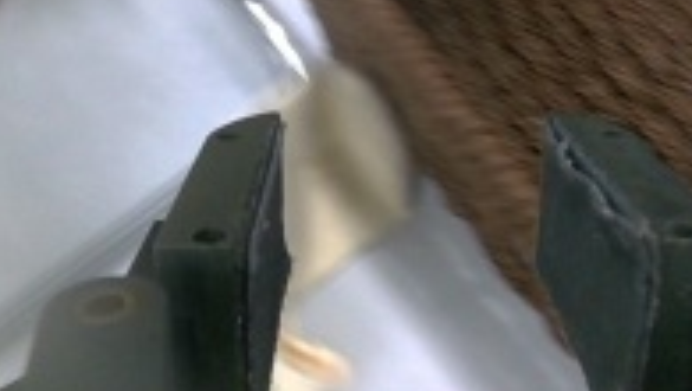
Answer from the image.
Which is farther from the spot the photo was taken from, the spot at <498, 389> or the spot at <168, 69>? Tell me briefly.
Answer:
Farther: the spot at <168, 69>
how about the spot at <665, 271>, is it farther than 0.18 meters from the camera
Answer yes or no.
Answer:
No
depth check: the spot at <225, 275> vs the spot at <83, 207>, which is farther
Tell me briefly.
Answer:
It would be the spot at <83, 207>.
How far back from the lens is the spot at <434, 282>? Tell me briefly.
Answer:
I'd say 0.263 meters.
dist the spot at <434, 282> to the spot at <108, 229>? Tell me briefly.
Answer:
That's roughly 0.121 meters.
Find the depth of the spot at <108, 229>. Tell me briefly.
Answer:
The spot at <108, 229> sits about 0.287 meters away.
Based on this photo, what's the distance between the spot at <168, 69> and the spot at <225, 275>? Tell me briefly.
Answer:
I get 0.242 meters.
